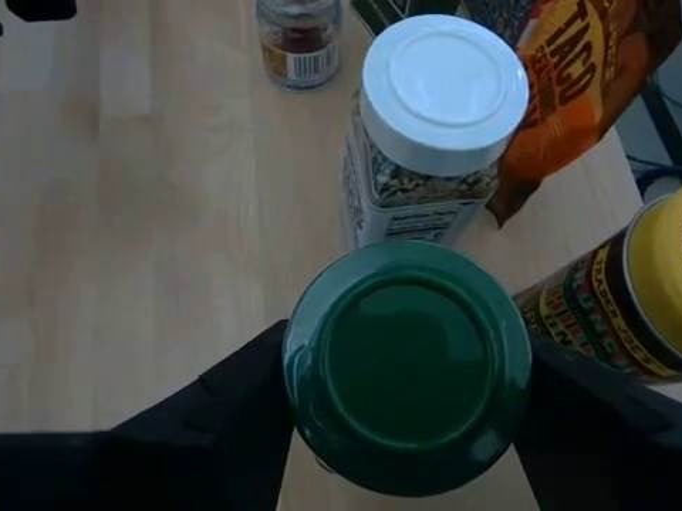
(1) Stretching a string straight from the camera to each, which of the white-lidded jar at (439, 101) or the small jar at (297, 22) needs less string?
A: the white-lidded jar
B: the small jar
Solution: A
(2) Suppose the green-lidded jar at (408, 342) and the small jar at (297, 22) were aligned directly in front of the lens, one behind the other. Which would be hidden, the small jar at (297, 22) or the green-lidded jar at (408, 342)?
A: the green-lidded jar
B: the small jar
Solution: B
(3) If the photo is trimmed a little at a time from the bottom, which of the white-lidded jar at (439, 101) or the green-lidded jar at (408, 342) gets cut off first?
A: the green-lidded jar
B: the white-lidded jar
Solution: A
(4) If the green-lidded jar at (408, 342) and the small jar at (297, 22) were packed into a tray keeping their left-to-right order from the photo, which end would the small jar at (297, 22) go in, left or right?
A: right
B: left
Solution: B
(5) If the image were spun a whole turn in its own plane, would the small jar at (297, 22) lie to the left or right of the white-lidded jar at (439, 101)?
A: right
B: left
Solution: B
(6) After exchanging the positions of the white-lidded jar at (439, 101) and the green-lidded jar at (408, 342), would the camera see the green-lidded jar at (408, 342) as the more distant of the two?
A: yes
B: no
Solution: A
